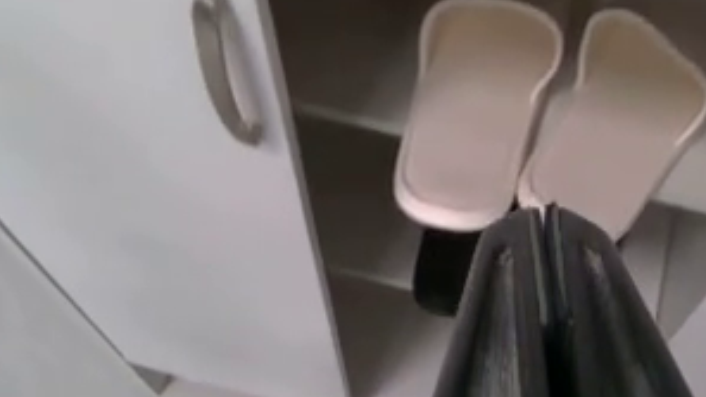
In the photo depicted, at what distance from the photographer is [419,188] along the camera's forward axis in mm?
476

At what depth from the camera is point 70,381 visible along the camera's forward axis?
1032 millimetres

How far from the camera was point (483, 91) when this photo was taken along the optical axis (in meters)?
0.497

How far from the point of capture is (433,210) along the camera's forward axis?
1.543 ft

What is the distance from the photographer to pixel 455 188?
0.472 metres

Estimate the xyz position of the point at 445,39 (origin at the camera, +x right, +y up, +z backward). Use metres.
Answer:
(0.062, 0.103, -0.517)

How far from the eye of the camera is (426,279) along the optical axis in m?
0.680

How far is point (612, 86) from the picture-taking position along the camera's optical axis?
0.479 m

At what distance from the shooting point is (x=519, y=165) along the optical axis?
47.2 centimetres

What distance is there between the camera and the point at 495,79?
0.499 metres
